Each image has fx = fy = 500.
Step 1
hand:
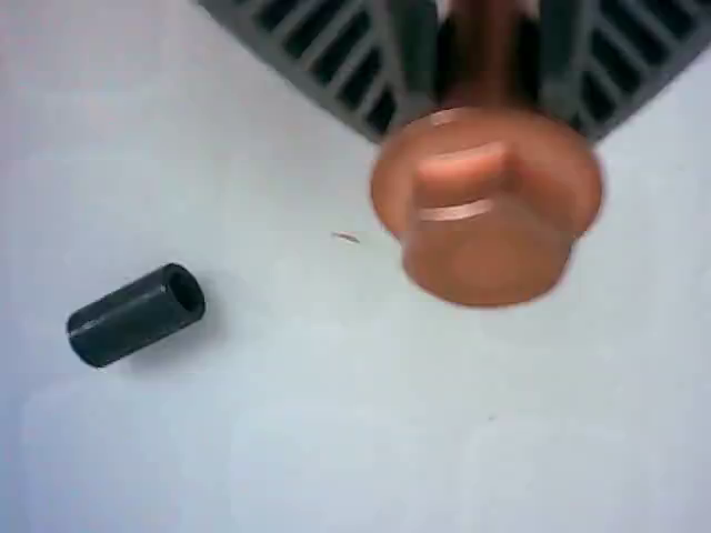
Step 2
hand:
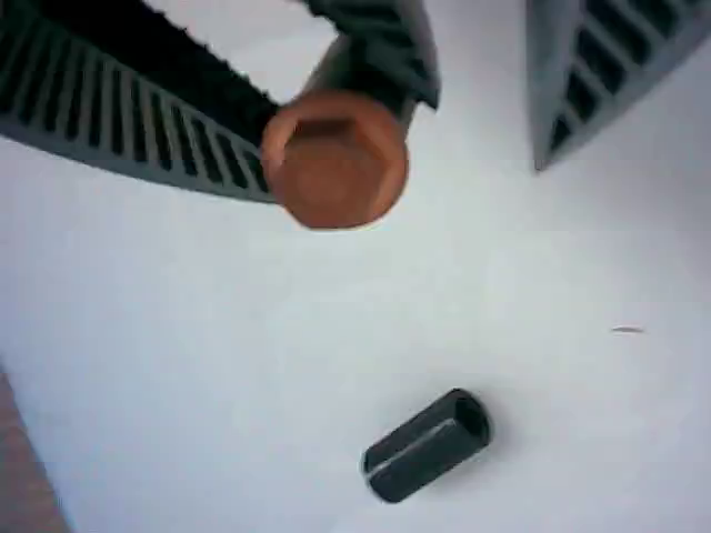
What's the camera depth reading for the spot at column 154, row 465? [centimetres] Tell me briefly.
Maybe 22.1 centimeters.
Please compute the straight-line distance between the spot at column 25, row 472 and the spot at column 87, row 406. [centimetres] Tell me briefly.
Straight line: 3.3 centimeters.
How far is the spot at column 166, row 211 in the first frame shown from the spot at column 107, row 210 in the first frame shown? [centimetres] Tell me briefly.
Roughly 2.8 centimeters.
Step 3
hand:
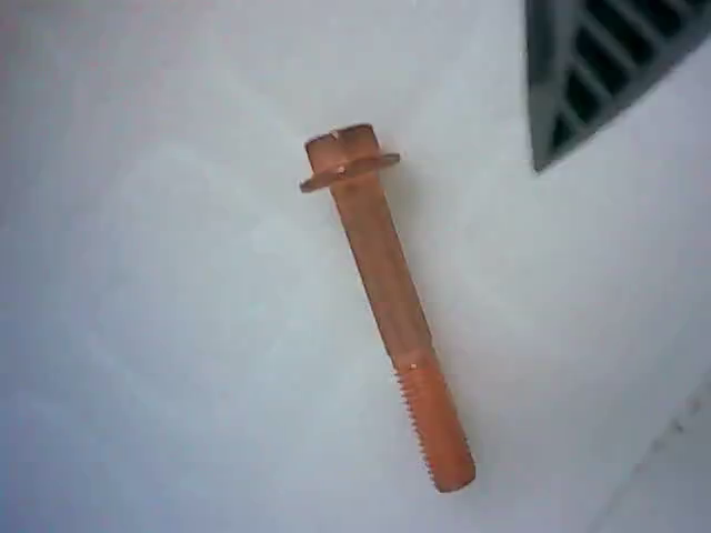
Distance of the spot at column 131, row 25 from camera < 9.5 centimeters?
no
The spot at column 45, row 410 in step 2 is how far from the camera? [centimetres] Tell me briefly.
21.2 centimeters from the camera.
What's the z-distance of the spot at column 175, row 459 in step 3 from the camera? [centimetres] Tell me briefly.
19.2 centimeters.
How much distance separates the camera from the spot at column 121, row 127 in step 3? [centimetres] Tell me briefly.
Around 19.0 centimeters.
